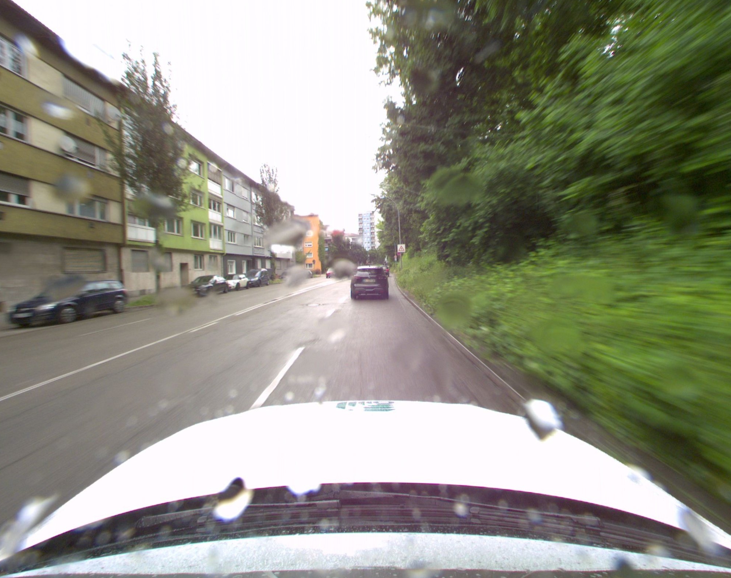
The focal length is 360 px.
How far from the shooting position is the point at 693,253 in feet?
13.8

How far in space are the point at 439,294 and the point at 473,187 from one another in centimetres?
345

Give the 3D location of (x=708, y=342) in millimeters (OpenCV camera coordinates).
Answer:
(2234, 334, 2381)

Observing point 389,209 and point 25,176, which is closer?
point 25,176

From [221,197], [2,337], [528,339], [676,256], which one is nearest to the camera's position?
[528,339]

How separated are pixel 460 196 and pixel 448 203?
59 centimetres

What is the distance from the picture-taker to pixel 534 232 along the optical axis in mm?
10159

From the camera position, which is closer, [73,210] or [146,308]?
[146,308]

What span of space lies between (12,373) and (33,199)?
15.2 m

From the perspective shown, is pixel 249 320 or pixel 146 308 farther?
pixel 146 308

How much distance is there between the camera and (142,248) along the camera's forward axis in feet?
79.5

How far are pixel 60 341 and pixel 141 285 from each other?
18.2 metres

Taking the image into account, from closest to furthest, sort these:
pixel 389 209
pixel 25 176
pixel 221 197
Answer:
1. pixel 25 176
2. pixel 221 197
3. pixel 389 209

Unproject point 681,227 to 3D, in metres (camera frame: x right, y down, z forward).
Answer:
(4.67, -0.90, 5.30)

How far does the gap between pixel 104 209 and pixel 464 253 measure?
20.8m

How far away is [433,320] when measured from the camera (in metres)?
9.36

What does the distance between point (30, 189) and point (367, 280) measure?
52.3ft

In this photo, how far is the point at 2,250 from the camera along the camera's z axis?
14.9 m

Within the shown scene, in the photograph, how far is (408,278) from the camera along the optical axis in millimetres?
22072

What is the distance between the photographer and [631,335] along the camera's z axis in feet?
11.1

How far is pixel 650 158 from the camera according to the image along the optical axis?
474 centimetres

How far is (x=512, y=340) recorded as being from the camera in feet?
15.8

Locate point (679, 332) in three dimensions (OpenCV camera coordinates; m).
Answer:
(2.62, 0.35, 3.04)
